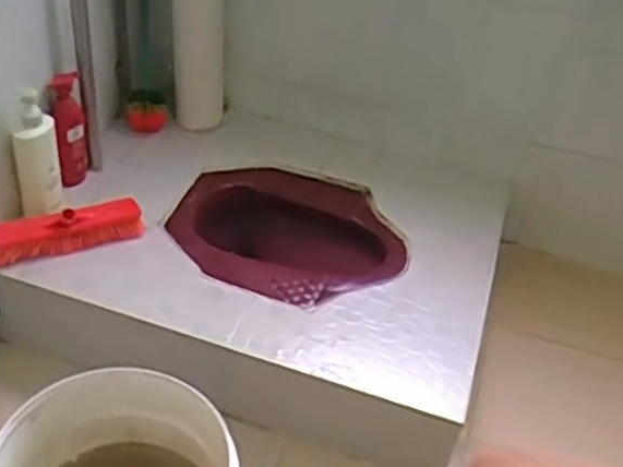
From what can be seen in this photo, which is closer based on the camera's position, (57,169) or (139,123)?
(57,169)

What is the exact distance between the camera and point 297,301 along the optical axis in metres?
1.466

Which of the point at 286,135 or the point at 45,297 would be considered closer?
the point at 45,297

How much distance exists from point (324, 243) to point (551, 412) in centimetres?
54.6

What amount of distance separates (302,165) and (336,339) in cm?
52.7

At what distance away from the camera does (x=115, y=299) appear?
1.357 meters

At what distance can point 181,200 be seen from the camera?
1.646 meters

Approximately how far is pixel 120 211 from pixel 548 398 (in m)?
0.883

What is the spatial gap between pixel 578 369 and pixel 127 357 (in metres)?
0.902

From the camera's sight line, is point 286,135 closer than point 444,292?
No

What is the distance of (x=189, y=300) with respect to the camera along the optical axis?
4.591 feet

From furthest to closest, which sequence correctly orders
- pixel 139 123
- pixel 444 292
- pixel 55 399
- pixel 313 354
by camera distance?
pixel 139 123
pixel 444 292
pixel 313 354
pixel 55 399

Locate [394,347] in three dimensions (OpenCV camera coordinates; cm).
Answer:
(14.8, 20.4, 142.1)

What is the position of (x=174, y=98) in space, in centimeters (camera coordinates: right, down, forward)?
(-31.1, -30.5, 177.1)

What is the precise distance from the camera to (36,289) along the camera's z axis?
138.6 centimetres

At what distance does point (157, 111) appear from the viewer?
1.719m

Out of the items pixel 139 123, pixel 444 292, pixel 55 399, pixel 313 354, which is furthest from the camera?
pixel 139 123

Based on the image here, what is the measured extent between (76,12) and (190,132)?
0.421m

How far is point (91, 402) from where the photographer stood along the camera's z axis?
1.087m

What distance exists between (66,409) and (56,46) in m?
0.684

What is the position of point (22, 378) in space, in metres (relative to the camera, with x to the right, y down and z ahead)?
(-0.579, 0.290, 1.555)

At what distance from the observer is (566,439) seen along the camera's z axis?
4.923 feet

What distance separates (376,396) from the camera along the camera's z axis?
1.316 meters
